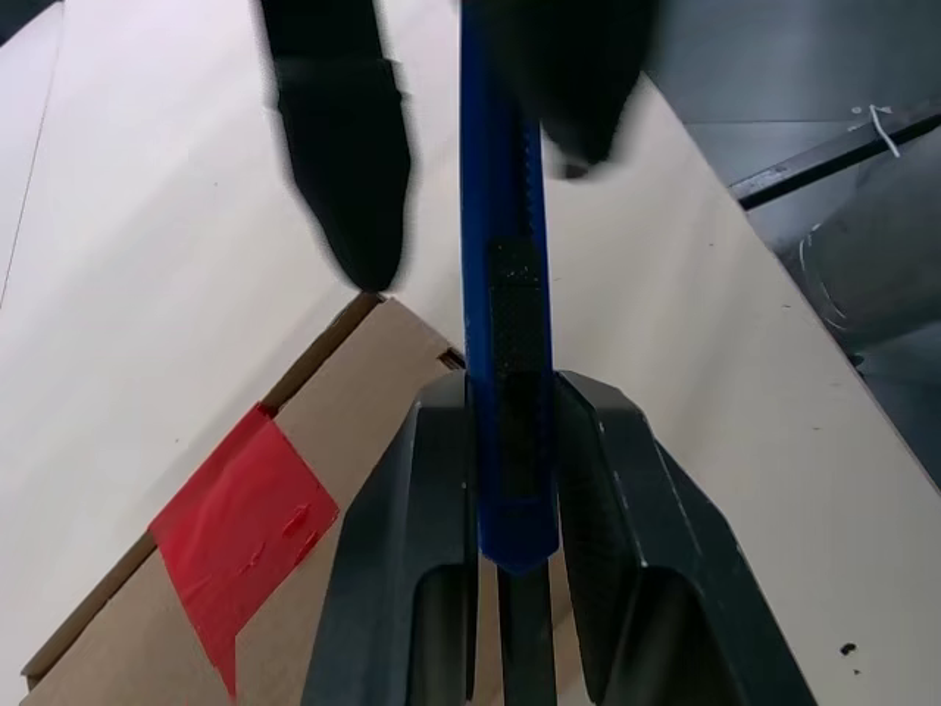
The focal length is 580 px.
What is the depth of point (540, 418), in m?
0.092
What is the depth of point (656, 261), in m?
0.210
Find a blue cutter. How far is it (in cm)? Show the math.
Location: (503, 221)
Edge pixels: (464, 288), (547, 284)
Span in pixels = √((547 − 464)² + (288 − 284)²) = 83 px
Physical span ≈ 1.4 cm
Distance = focal length × physical span ÷ span in pixels = 580 × 1.4 ÷ 83 = 9.8 cm
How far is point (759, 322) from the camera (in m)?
0.184
